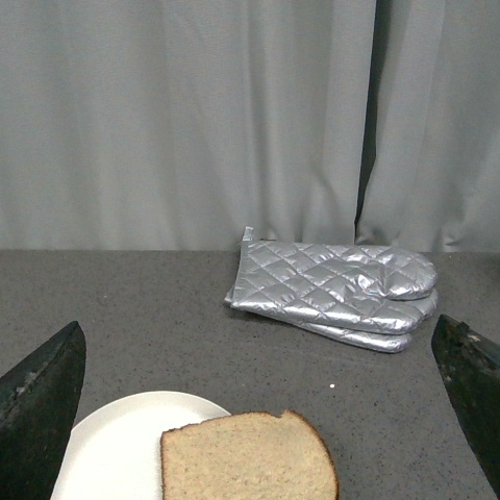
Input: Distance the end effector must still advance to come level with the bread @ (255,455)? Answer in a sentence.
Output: In the pointing direction, the distance still to close between the jaws and the bread @ (255,455) is 12.8 centimeters.
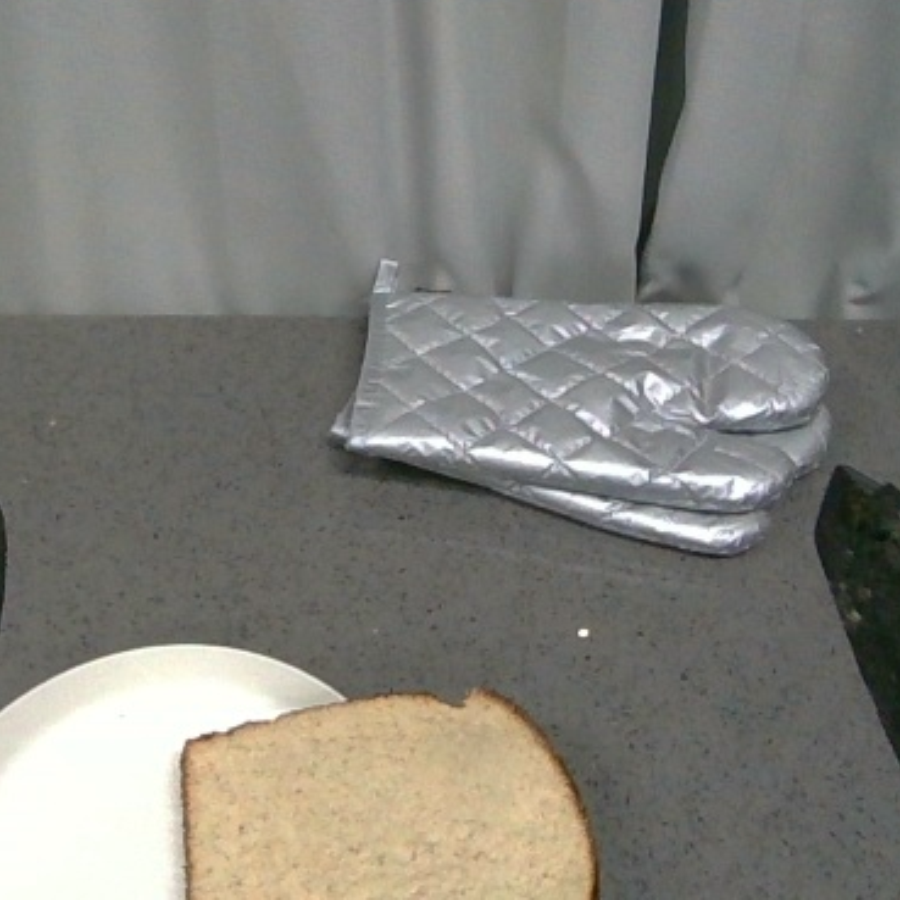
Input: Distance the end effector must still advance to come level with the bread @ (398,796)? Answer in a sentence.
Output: In the pointing direction, the distance still to close between the jaws and the bread @ (398,796) is 12.8 centimeters.
